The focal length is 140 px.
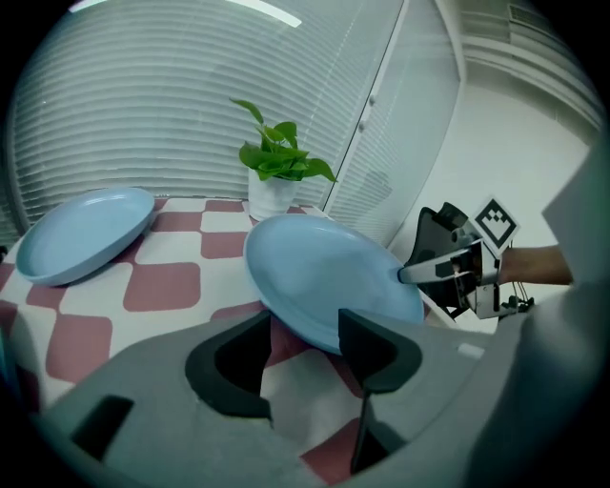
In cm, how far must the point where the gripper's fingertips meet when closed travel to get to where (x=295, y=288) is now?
4.0

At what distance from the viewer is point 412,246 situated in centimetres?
123.0

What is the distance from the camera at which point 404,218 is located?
1229 millimetres

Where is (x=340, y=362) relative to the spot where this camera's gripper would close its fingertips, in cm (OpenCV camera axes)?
(2.5, 6.1, 0.0)

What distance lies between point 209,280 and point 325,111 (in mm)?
504

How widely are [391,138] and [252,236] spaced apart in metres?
0.75

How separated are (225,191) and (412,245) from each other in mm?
1551

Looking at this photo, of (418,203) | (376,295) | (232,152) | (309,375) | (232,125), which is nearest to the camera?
(309,375)

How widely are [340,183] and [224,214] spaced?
0.43 m

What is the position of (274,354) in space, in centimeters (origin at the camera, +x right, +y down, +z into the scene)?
(-2.6, 9.6, 10.3)

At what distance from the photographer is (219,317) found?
0.11 metres

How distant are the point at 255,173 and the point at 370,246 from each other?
247 millimetres

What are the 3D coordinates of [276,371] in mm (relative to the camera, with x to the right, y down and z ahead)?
(-23, 105, 92)

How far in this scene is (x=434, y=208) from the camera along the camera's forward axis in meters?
1.05

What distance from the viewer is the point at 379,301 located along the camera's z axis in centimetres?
15.9

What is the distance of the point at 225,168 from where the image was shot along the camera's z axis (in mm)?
312

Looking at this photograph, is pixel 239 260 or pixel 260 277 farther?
pixel 239 260

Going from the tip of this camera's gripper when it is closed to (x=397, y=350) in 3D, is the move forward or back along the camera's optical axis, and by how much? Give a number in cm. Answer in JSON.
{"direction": "back", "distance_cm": 6.6}

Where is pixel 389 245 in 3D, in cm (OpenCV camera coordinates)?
(87.9, 3.9, 138.9)

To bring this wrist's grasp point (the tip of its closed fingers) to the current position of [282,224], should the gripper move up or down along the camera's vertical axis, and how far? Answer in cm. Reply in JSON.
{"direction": "up", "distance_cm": 7.8}

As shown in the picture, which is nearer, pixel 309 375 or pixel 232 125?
pixel 309 375

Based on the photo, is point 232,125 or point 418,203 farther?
point 418,203

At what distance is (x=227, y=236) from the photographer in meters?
0.21

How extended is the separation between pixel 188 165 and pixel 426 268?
0.50m

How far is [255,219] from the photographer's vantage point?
283 mm

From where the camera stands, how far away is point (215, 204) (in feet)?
0.94

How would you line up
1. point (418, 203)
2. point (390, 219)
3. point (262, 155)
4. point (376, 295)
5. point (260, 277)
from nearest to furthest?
point (260, 277) → point (376, 295) → point (262, 155) → point (390, 219) → point (418, 203)
